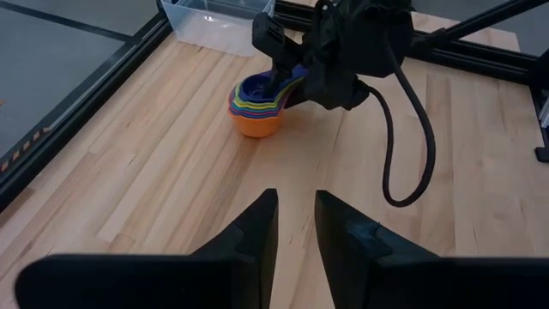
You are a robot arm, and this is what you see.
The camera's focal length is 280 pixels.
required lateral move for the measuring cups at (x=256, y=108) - left
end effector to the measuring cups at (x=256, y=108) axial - 11 in
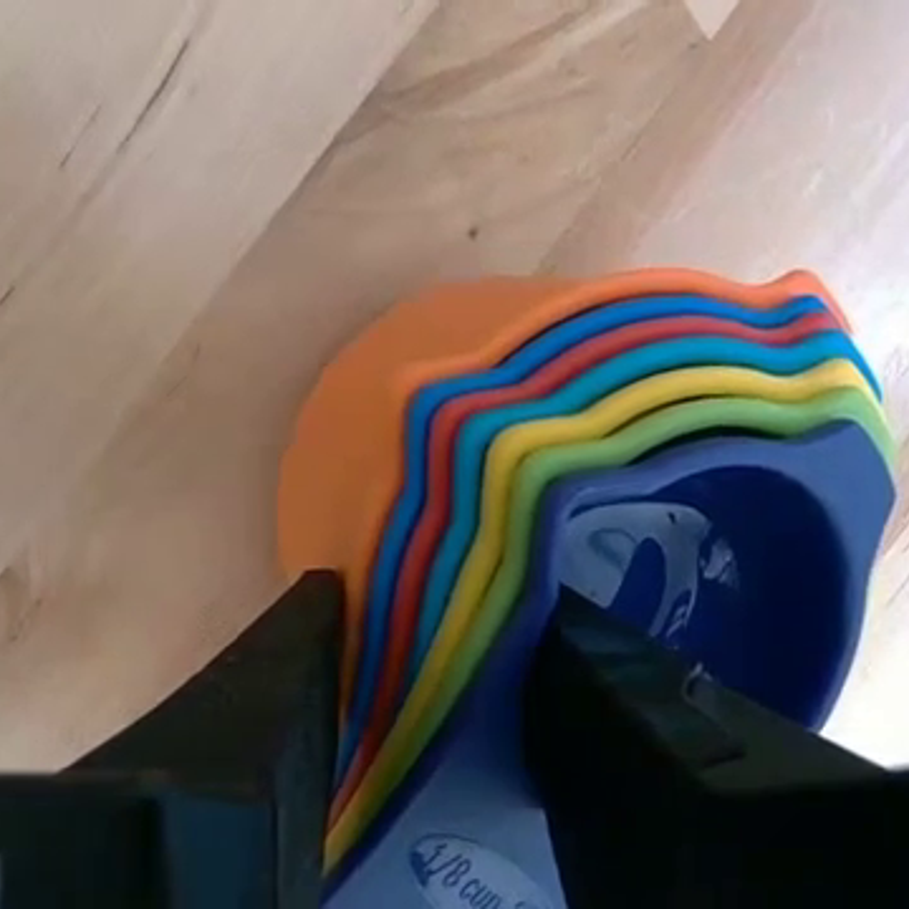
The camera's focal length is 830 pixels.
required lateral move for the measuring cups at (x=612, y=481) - right
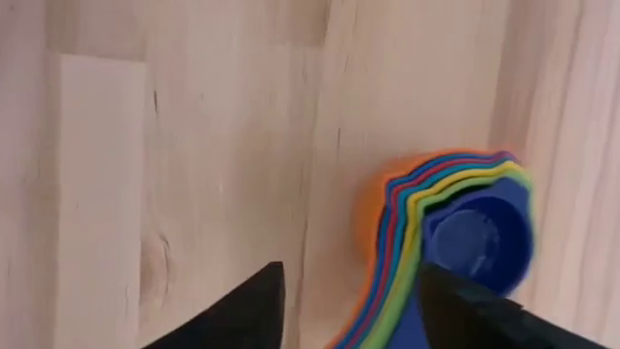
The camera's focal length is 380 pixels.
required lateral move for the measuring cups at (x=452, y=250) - right
